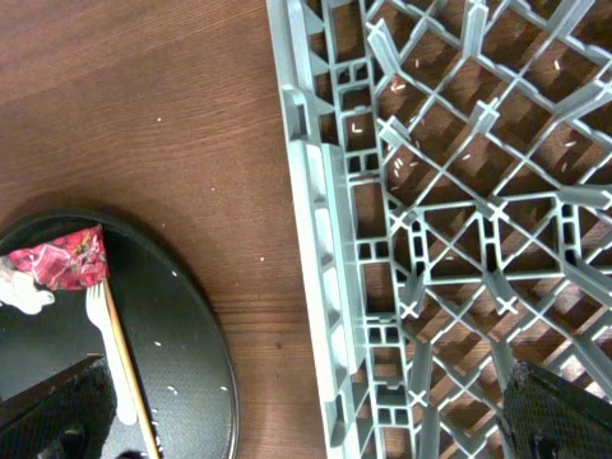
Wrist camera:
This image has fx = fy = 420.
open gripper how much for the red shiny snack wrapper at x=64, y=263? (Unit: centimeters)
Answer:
5.2 cm
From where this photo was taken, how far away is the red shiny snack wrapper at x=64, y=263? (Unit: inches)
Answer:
16.2 in
